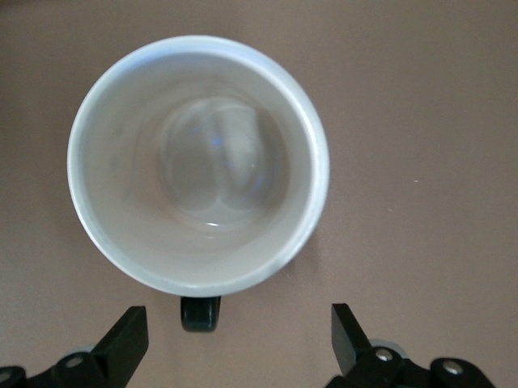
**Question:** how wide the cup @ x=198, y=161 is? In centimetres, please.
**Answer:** The breadth of the cup @ x=198, y=161 is about 9.6 cm.

